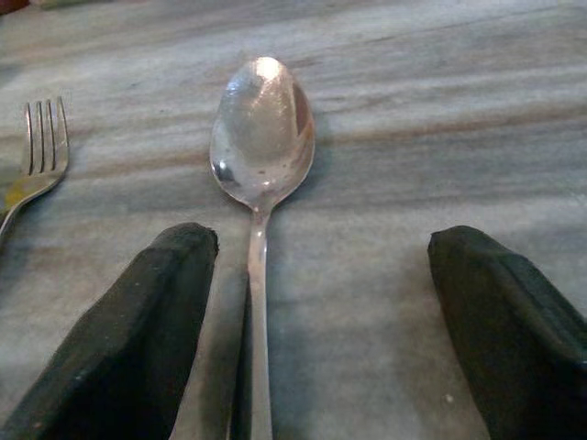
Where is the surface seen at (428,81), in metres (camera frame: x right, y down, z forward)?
(0.056, -0.057, 0.157)

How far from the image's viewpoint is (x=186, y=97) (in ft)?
0.611

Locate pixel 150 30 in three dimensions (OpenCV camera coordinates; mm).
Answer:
(-101, -130, 261)

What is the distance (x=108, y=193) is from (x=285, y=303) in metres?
0.089

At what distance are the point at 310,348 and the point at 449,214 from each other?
0.186 feet

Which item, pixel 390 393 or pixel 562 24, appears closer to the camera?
pixel 390 393

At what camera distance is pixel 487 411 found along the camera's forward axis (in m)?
0.073

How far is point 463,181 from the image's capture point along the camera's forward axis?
0.118 metres

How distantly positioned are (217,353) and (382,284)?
0.153 ft

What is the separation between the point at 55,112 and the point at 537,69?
0.763 feet

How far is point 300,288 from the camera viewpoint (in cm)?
10.3

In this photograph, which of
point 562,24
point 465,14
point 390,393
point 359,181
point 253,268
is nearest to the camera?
point 390,393

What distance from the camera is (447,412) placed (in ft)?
0.252

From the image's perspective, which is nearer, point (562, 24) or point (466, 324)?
point (466, 324)

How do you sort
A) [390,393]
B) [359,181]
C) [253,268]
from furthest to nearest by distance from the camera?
[359,181] > [253,268] > [390,393]

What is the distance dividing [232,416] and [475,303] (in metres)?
0.059

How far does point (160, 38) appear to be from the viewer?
9.77 inches

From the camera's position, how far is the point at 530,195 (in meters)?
0.109

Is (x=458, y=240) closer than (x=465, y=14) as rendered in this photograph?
Yes

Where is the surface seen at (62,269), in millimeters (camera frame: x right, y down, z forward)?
(-77, 18, 123)

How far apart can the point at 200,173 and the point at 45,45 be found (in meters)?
0.235

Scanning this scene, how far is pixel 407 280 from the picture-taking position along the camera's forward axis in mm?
98

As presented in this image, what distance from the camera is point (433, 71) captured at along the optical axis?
161mm
